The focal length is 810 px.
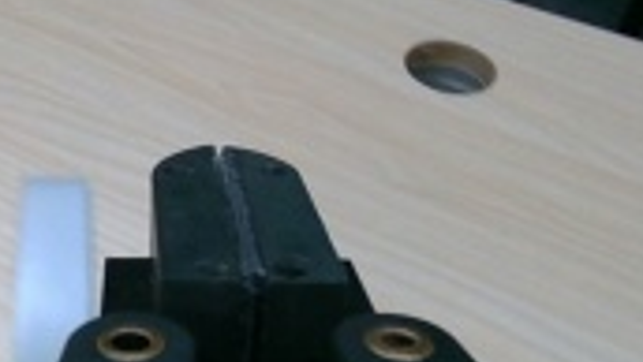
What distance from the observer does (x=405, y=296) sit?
0.353 metres

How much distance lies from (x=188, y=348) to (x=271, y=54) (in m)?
0.400

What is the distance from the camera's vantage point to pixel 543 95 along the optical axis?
18.16 inches

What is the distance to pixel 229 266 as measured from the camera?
0.083 meters

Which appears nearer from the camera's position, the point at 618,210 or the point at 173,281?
the point at 173,281

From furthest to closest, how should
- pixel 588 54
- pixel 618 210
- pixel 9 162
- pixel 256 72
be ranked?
pixel 588 54
pixel 256 72
pixel 618 210
pixel 9 162

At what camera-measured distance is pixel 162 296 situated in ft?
0.260

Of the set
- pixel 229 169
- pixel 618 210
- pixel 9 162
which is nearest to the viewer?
pixel 229 169

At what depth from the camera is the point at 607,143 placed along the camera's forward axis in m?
0.439

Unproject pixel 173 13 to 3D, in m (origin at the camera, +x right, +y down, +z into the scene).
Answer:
(-0.089, -0.101, 0.479)

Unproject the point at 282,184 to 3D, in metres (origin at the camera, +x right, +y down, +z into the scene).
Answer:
(-0.005, 0.000, 0.105)

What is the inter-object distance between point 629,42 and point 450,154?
155 millimetres

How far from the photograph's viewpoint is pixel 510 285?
1.200ft

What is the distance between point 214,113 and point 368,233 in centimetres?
10.5

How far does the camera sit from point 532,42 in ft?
1.627

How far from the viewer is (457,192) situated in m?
0.401

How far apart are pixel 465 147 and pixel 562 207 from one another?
5.3 centimetres

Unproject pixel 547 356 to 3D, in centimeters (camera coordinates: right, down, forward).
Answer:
(8.5, 6.8, 34.3)

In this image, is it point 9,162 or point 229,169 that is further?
point 9,162

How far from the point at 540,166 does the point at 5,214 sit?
256 mm

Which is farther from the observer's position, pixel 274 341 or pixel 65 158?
pixel 65 158

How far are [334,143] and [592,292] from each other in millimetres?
131

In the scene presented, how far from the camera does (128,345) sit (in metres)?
0.073
